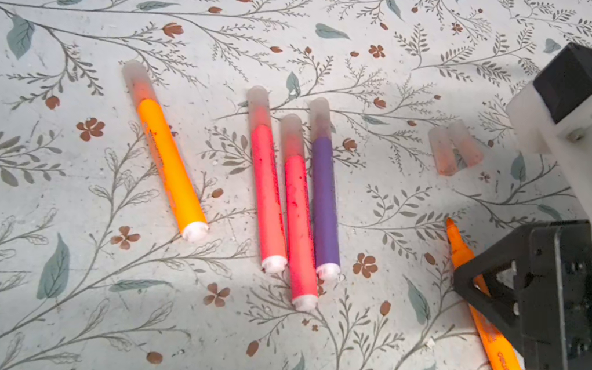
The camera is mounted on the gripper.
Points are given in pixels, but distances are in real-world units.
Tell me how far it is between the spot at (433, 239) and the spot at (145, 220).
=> ~18.9cm
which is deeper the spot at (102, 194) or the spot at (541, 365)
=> the spot at (102, 194)
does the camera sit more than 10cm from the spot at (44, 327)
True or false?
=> true
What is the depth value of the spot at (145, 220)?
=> ~25.4cm
